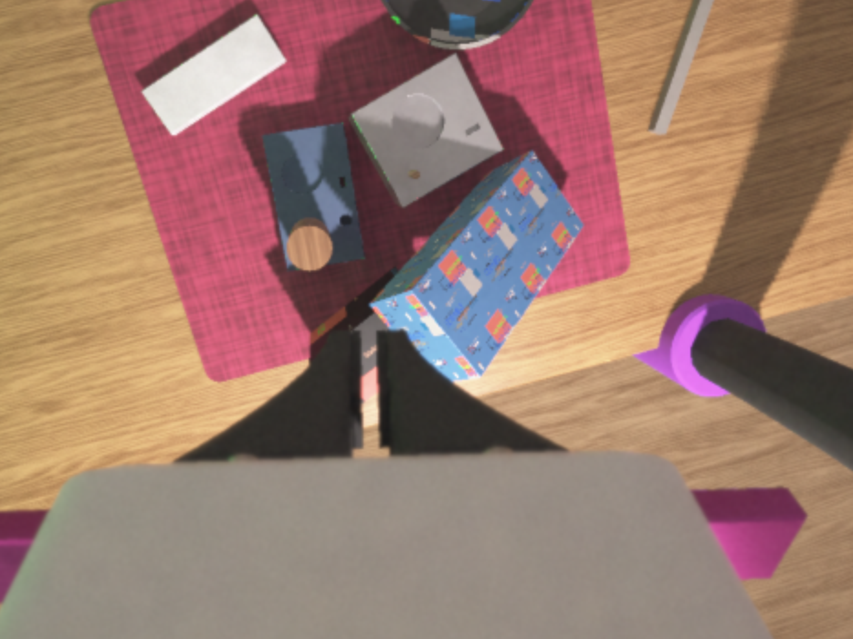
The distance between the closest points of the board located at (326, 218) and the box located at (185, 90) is 3.7 cm.
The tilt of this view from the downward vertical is 18 deg.
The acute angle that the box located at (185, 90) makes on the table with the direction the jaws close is 31 deg.
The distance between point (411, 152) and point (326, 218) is 8.5 cm.
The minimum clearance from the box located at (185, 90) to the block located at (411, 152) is 6.3 cm.
